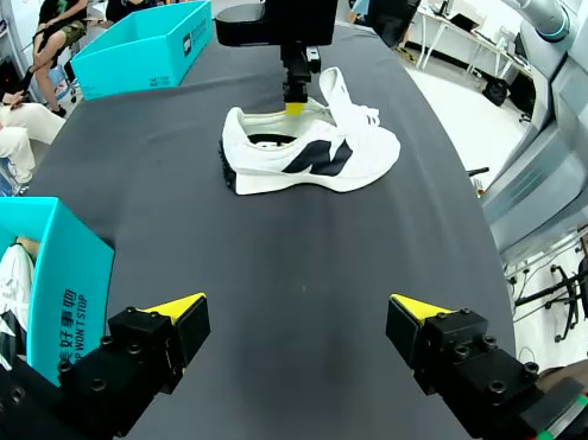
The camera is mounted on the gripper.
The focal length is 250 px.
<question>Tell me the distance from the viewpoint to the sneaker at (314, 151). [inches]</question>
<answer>Around 12.6 in.</answer>
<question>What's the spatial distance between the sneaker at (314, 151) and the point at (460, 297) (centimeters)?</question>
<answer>Around 31.8 cm.</answer>
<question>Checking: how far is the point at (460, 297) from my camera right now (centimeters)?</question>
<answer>Around 31.9 cm.</answer>
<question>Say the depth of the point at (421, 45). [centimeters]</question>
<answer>Around 261.0 cm.</answer>
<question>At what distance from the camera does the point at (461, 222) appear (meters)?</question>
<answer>Around 0.386 m.</answer>
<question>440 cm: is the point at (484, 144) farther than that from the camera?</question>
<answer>No.</answer>
